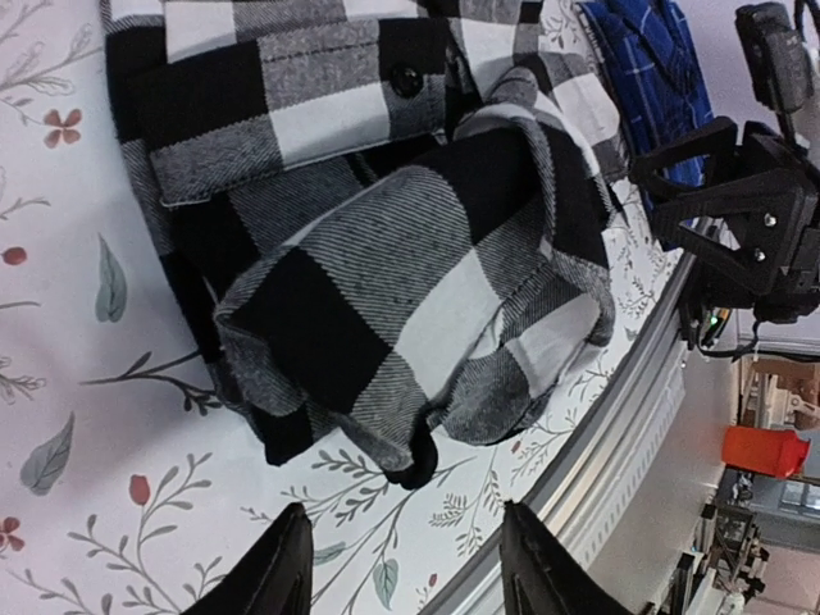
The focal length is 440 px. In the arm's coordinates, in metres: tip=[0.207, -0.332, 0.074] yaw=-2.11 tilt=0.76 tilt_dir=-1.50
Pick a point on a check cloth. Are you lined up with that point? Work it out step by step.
Check cloth: at (372, 191)
Where the gripper would land if lowered straight down: (285, 437)
Error right in the image: about 0.002 m
Error up in the image: about 0.078 m
Image right, in the arm's axes = (cos(yaw), sin(yaw)) = (cos(-2.11), sin(-2.11)) = (-0.513, -0.858)
Image up, in the arm's axes = (-sin(yaw), cos(yaw)) = (0.858, -0.513)
Move = error right * image right + error up * image up = 0.002 * (-0.513, -0.858) + 0.078 * (0.858, -0.513) = (0.066, -0.042) m
New position = tip + move = (0.207, -0.332) + (0.066, -0.042) = (0.273, -0.374) m
Length of the move = sqrt(0.066^2 + (-0.042)^2) = 0.078 m
Lined up (within 0.02 m)? 0.078 >= 0.02, so no
